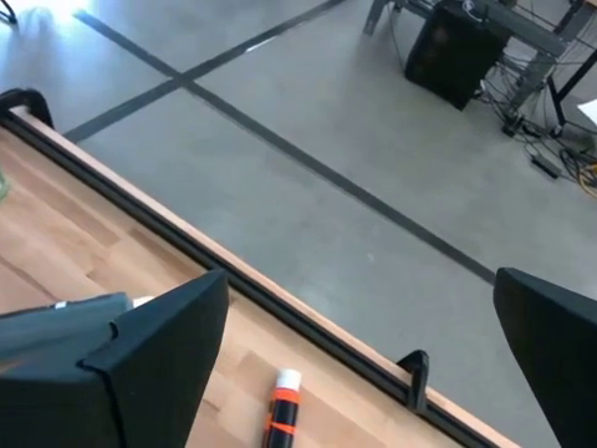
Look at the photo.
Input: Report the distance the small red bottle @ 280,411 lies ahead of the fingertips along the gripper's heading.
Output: 0.243 meters
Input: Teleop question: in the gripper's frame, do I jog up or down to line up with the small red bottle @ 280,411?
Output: down
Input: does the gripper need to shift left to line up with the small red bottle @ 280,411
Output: yes
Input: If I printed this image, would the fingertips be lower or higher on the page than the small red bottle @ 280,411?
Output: higher
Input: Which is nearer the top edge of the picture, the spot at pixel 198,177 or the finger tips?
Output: the spot at pixel 198,177
